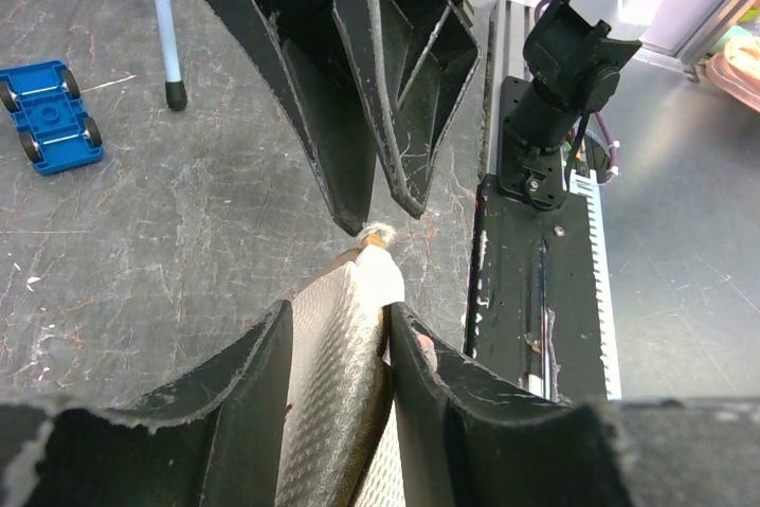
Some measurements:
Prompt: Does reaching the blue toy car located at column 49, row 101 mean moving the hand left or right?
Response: left

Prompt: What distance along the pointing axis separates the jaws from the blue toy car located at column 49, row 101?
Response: 271mm

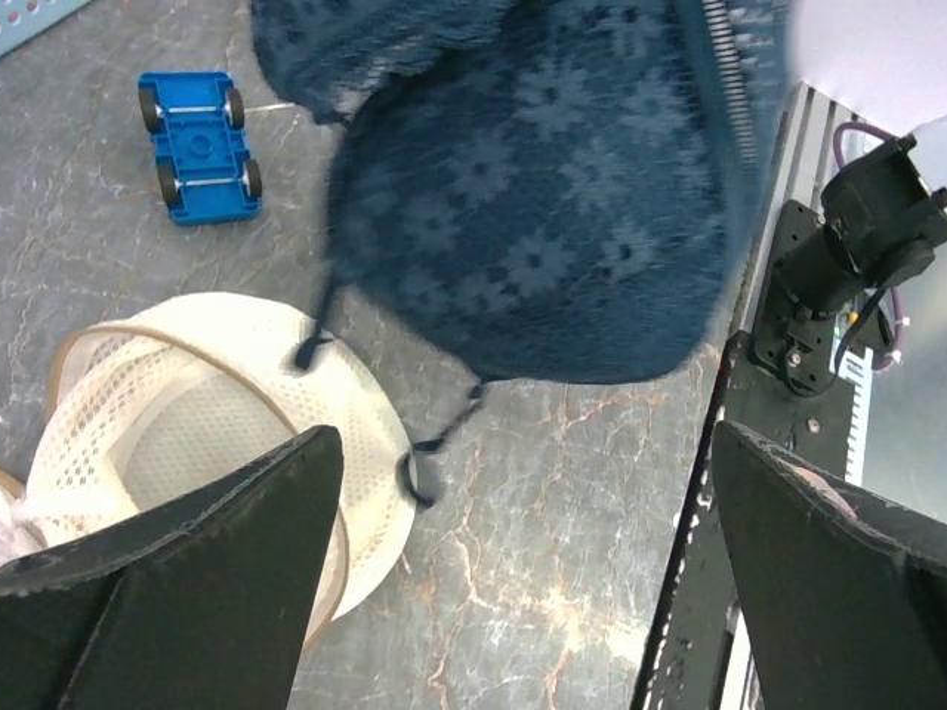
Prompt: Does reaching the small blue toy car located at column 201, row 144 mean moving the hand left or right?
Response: left

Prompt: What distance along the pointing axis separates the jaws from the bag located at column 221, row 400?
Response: 132mm

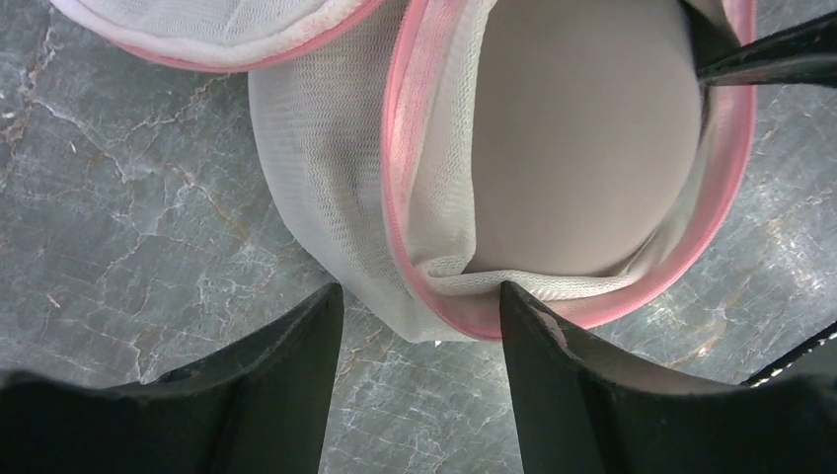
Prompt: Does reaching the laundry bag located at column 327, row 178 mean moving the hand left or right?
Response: left

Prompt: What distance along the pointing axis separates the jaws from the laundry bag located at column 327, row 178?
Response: 16mm

